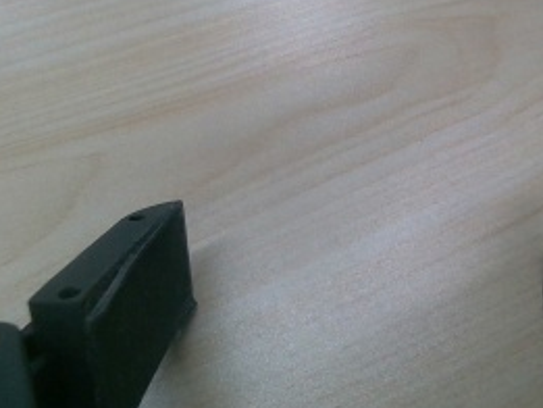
1. Does the gap between the lens and the spot at pixel x=516, y=313 exceed 20 centimetres? Answer yes or no.
no
2. How much more depth does the spot at pixel x=223, y=3 have than the spot at pixel x=265, y=113?
2 centimetres behind.
3. Give an estimate of the distance between the spot at pixel x=514, y=17 and the spot at pixel x=59, y=55.
roughly 16 centimetres
